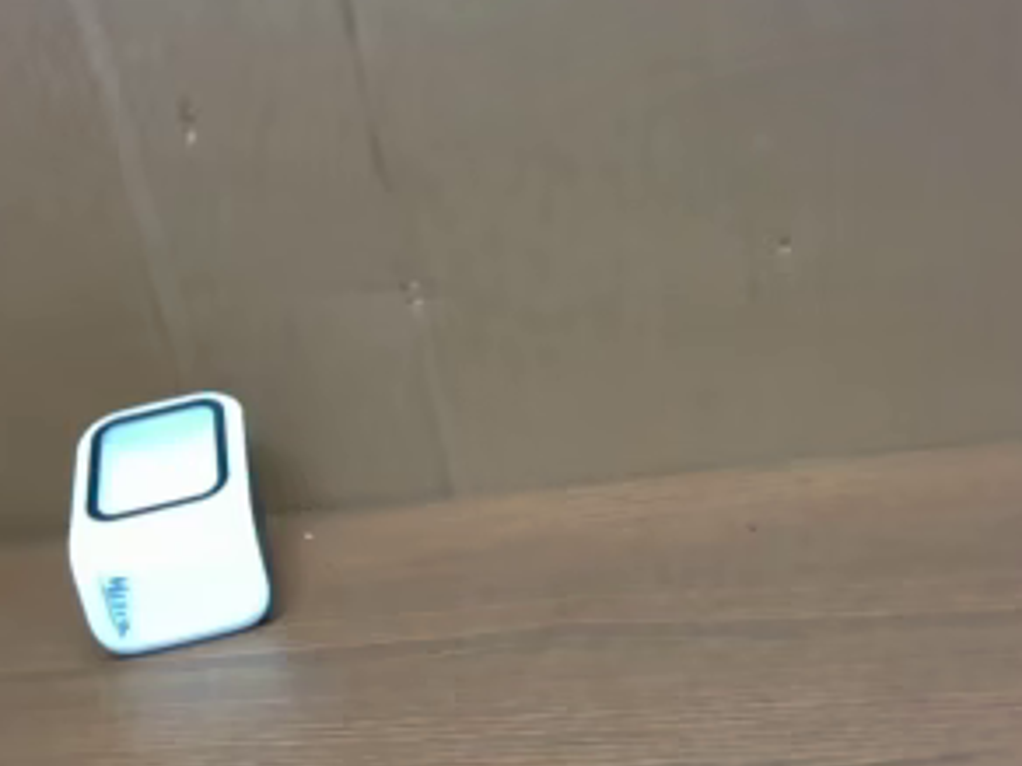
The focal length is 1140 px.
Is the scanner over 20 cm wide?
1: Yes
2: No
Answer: 2
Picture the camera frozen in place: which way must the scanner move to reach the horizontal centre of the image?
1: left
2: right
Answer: 2
